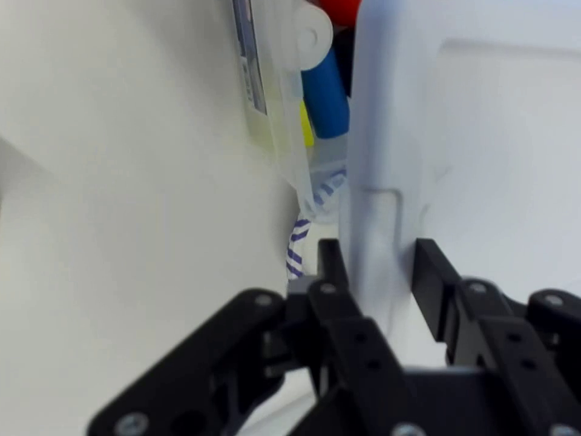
Q1. Nearer to camera: the point at (504, 220), or the point at (239, 131)?
A1. the point at (504, 220)

Q2. Which of these is closer to the viewer: the point at (477, 266) or the point at (130, 230)?
A2. the point at (477, 266)

Q3. Report the depth value at the point at (178, 138).
A3. 291 mm

Q4. depth from camera for the point at (511, 65)
A4. 167 mm

Q5. Please report the distance between the lens and the point at (535, 163).
A5. 193 mm

Q6. Straight-line distance, the point at (130, 230) to the point at (511, 65)?
A6. 238 mm

